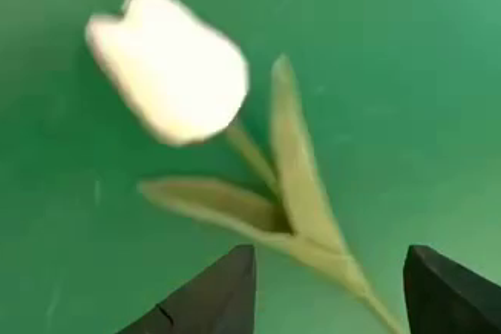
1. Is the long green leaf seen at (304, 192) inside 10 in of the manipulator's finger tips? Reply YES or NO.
YES.
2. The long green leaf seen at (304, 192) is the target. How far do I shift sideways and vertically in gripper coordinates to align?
0.2 in to the right / 0.9 in down.
